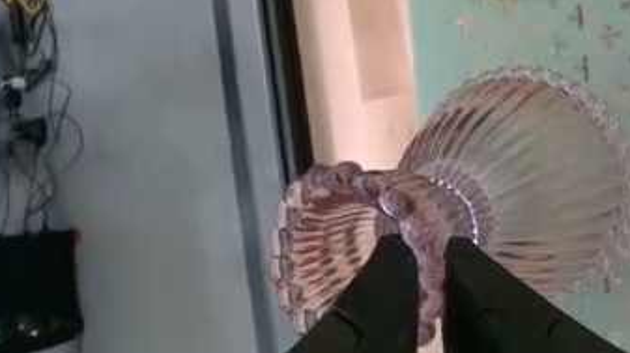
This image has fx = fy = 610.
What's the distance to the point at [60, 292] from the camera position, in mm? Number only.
2760
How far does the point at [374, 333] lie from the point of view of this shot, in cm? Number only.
7
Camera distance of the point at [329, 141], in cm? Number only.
44
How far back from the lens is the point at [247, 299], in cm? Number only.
203
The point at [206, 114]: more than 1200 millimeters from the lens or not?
yes
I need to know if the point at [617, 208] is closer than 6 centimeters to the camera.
no
